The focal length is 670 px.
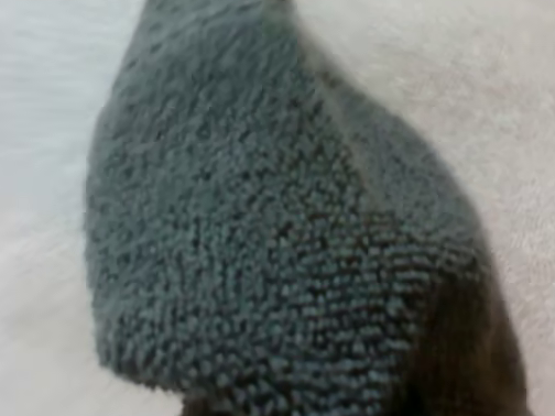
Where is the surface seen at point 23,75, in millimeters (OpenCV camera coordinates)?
(-98, -51, 266)

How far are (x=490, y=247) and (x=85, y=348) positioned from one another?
0.17 metres

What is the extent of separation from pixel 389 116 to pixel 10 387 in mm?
184

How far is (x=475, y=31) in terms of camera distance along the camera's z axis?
30.5 centimetres

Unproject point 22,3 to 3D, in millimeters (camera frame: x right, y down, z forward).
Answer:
(-100, -80, 269)

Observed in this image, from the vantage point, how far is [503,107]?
303 millimetres

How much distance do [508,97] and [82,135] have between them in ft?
0.61

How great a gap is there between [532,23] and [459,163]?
79 mm

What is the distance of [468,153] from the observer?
29.7 cm

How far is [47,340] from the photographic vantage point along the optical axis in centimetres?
25.4

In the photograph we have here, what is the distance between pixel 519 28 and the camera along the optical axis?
0.31 meters

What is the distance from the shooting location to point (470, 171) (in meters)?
0.30

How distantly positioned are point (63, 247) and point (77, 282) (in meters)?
0.01

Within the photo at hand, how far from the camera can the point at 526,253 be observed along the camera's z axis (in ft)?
0.97

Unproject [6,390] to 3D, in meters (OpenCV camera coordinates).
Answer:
(-0.098, 0.066, 0.249)

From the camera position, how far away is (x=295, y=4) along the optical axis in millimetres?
290

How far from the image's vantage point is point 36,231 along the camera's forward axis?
0.849 feet
